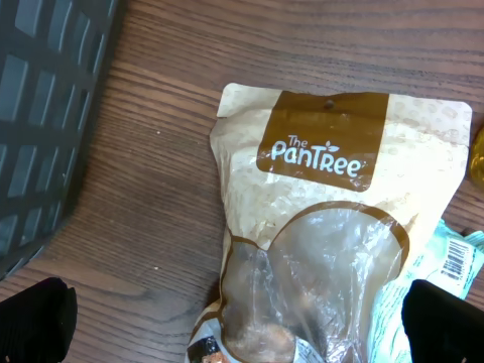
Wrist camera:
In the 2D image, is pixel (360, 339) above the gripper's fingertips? no
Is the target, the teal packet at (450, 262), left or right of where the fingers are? right
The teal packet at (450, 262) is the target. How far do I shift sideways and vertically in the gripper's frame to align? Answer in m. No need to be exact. right 0.15 and down 0.07
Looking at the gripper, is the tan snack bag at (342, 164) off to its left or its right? right
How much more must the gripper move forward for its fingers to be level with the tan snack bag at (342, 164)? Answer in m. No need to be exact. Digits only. 0.11
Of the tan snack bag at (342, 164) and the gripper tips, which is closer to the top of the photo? the tan snack bag at (342, 164)
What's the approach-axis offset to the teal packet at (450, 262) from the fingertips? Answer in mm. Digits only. 100
